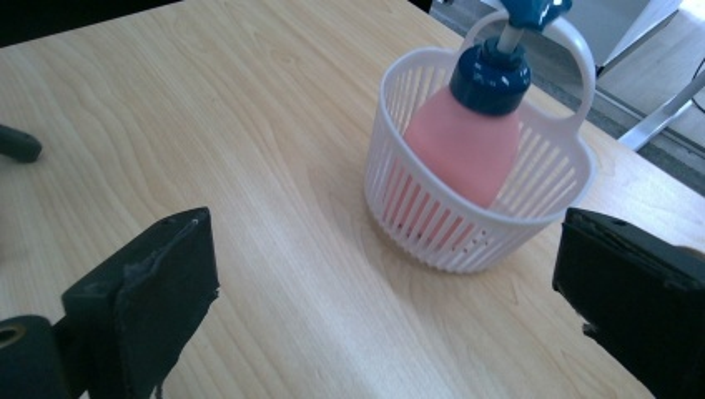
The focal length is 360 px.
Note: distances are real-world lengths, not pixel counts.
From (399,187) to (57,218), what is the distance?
0.804 ft

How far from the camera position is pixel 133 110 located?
32.1 centimetres

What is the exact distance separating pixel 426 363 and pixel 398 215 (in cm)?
9.3

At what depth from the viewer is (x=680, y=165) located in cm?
118.7

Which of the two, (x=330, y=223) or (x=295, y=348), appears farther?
(x=330, y=223)

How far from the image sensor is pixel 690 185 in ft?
3.74

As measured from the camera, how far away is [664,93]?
1.39 meters

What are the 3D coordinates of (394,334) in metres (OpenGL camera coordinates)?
(0.028, -0.086, -0.229)

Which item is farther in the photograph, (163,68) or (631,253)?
(163,68)

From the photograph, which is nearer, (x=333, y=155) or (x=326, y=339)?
(x=326, y=339)

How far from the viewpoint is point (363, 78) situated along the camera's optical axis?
1.215 feet

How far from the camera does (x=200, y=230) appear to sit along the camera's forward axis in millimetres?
80

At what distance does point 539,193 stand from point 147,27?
42.4 cm

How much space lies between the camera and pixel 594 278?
77mm

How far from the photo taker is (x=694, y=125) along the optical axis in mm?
1305

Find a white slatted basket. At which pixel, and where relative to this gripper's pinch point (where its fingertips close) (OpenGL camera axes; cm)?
(531, 195), offset (11.4, 1.2, -13.4)

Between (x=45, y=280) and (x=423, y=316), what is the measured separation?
247mm

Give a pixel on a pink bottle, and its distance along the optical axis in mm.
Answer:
[459, 140], 190 mm

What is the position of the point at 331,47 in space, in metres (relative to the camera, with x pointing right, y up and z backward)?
(-0.021, 0.169, -0.397)
